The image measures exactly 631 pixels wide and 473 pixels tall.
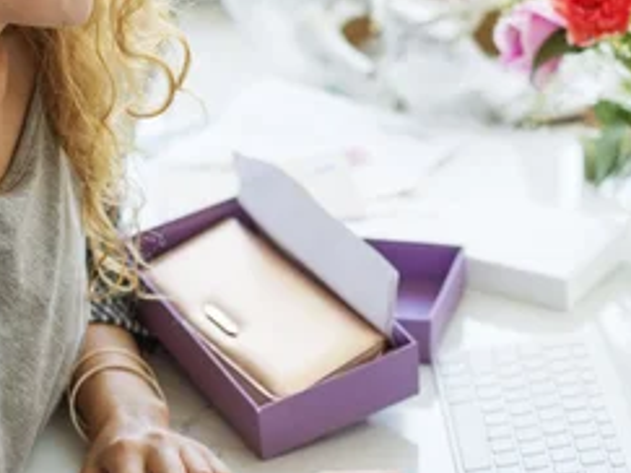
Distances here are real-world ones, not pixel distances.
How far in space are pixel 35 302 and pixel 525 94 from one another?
2.52 feet

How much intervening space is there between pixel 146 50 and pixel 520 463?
0.54 metres

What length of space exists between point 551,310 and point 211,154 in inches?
18.5

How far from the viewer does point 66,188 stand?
1.56m

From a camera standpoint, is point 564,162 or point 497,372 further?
point 564,162

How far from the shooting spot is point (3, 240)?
144 cm

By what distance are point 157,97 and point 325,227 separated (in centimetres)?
66

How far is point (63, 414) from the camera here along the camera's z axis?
154 centimetres

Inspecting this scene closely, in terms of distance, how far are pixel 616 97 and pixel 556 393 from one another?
0.51m

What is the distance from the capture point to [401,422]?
1474 mm

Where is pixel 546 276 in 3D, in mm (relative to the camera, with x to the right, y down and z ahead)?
(209, 36, 1640)

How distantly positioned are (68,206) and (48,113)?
0.26 feet

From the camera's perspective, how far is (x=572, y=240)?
1.71 meters

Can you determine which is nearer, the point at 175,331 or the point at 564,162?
the point at 175,331

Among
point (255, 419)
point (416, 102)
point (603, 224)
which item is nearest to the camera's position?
point (255, 419)

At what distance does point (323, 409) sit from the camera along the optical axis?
142cm

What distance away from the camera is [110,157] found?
63.0 inches

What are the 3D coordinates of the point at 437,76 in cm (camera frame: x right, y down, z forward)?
(14, -18, 207)

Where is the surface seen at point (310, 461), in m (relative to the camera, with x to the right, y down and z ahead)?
(0.00, 0.18, 1.42)

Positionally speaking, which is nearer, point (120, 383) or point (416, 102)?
point (120, 383)

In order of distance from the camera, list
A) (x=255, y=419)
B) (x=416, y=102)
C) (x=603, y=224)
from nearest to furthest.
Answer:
(x=255, y=419)
(x=603, y=224)
(x=416, y=102)

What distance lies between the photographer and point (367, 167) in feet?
6.31

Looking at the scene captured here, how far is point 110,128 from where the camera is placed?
1592 mm
